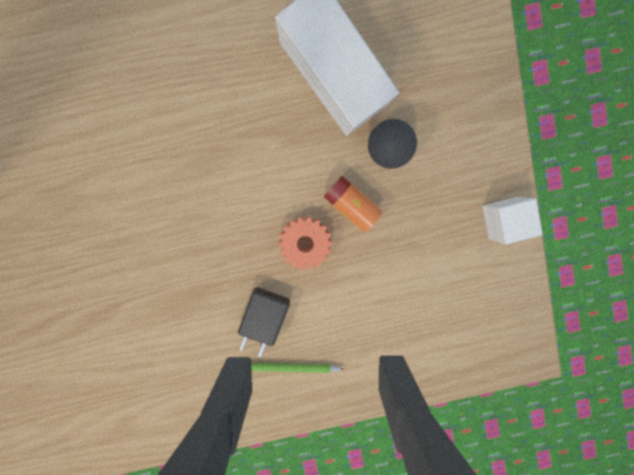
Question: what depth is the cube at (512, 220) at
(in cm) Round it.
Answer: Approx. 33cm

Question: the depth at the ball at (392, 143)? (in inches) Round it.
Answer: Approx. 12in

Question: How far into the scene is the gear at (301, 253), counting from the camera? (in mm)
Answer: Approx. 343mm

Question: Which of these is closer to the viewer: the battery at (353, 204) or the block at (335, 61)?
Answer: The block

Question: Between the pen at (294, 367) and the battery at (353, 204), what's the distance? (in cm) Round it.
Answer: Approx. 17cm

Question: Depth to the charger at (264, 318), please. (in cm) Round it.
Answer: Approx. 35cm

